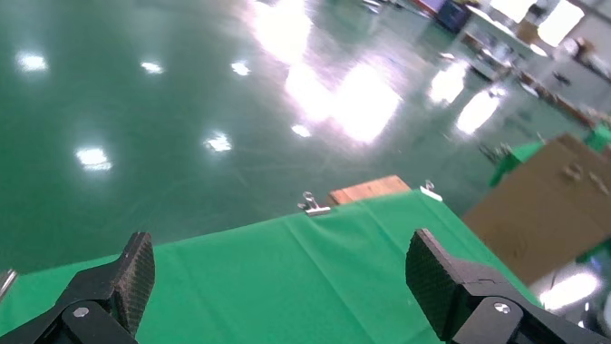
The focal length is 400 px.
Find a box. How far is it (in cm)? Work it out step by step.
Location: (562, 203)
Edge pixels: (524, 164), (591, 247)
Size in pixels = sqrt((591 - 524)^2 + (247 - 164)^2) = 107 px
Physical size: about 44.5 cm
Depth = focal length * physical size / size in pixels = 400 * 44.5 / 107 = 166.4 cm
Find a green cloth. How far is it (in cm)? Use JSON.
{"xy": [284, 318], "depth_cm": 69.2}
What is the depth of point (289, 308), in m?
0.711
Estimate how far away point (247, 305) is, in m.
0.678
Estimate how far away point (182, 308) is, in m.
0.627
